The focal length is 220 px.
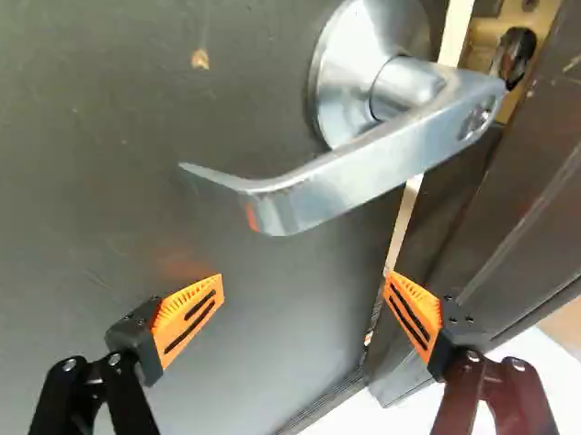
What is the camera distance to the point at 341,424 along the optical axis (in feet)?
2.412

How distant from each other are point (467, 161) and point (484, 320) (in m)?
0.164

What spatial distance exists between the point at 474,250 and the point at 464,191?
58 millimetres

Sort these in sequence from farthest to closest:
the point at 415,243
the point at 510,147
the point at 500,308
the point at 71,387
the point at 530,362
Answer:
the point at 530,362 > the point at 415,243 > the point at 500,308 > the point at 510,147 > the point at 71,387

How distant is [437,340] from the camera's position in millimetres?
109

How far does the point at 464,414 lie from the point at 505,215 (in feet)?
0.475

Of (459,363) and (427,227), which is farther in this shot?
(427,227)

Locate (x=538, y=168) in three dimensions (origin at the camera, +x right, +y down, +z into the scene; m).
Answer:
(0.152, -0.030, 0.128)

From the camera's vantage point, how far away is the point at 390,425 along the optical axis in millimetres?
707

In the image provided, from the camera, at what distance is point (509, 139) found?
13.5cm

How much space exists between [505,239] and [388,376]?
0.570 m

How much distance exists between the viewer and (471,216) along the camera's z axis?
179 mm

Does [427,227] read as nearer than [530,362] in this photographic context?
Yes

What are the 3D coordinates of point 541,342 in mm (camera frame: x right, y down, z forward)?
(1009, 502, 784)

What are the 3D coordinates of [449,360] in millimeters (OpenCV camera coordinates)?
(79, 71, 101)

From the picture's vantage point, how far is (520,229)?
150mm

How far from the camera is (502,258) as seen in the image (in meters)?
0.170

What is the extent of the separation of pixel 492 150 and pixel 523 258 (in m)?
0.087

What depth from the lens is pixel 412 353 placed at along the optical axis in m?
0.384

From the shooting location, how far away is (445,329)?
109 mm

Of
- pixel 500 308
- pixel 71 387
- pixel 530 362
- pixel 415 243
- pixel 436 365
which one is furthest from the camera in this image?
pixel 530 362

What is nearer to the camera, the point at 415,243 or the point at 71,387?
the point at 71,387

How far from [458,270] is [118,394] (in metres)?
0.273
